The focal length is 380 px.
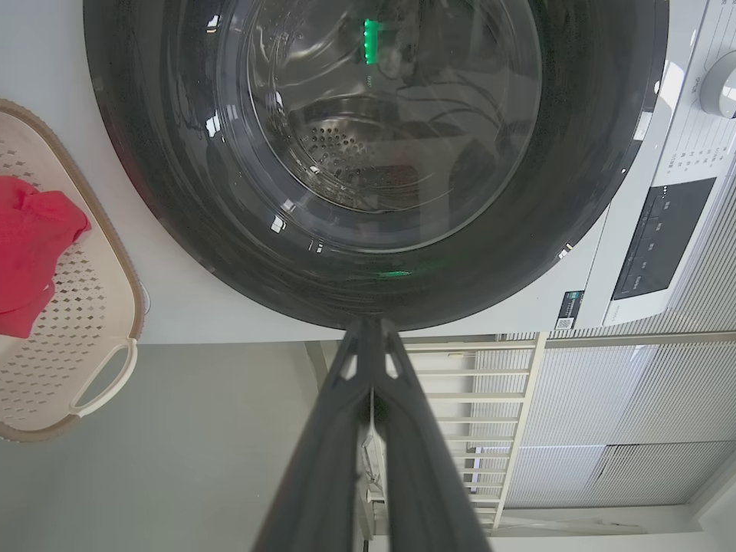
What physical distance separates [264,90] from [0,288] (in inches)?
11.94

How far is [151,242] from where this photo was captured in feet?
1.528

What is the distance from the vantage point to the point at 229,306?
49.6cm

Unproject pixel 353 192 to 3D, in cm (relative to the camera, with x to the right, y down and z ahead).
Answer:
(-1.7, -10.0, 44.5)

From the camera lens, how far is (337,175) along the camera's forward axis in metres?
0.438

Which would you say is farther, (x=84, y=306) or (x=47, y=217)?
(x=84, y=306)

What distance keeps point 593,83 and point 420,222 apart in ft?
0.691

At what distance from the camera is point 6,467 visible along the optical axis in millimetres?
449

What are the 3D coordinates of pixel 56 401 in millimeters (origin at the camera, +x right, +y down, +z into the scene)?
(-351, 141, 399)

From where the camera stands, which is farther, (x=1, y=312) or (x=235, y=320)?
(x=235, y=320)

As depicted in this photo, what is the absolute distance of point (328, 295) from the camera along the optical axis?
1.504 ft

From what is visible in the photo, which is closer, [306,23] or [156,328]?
[306,23]

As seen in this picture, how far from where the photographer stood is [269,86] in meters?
0.385

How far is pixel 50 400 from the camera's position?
39.8 cm

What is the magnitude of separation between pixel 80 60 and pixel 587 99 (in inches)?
19.45

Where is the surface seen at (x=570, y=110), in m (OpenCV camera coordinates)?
(0.181, -0.149, 0.330)

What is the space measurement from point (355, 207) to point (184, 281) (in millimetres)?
247

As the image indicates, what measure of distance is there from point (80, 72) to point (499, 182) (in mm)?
454

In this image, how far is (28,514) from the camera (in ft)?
1.553

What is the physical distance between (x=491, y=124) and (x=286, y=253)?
268 millimetres

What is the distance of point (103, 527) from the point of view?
0.607 m
